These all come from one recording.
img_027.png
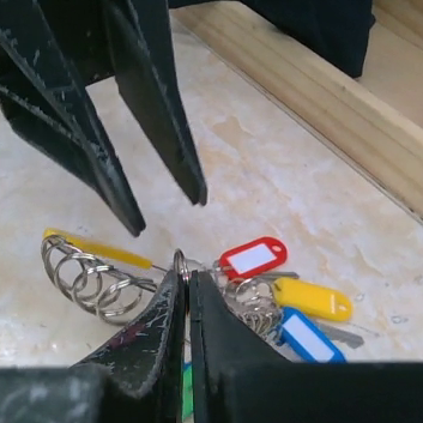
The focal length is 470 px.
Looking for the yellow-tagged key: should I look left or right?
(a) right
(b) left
a
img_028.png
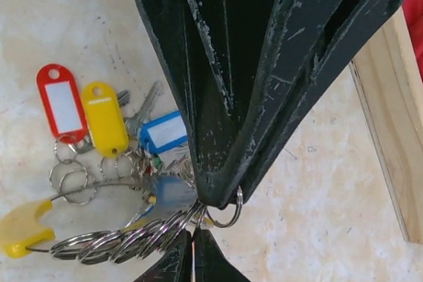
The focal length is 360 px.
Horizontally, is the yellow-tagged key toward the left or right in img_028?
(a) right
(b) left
b
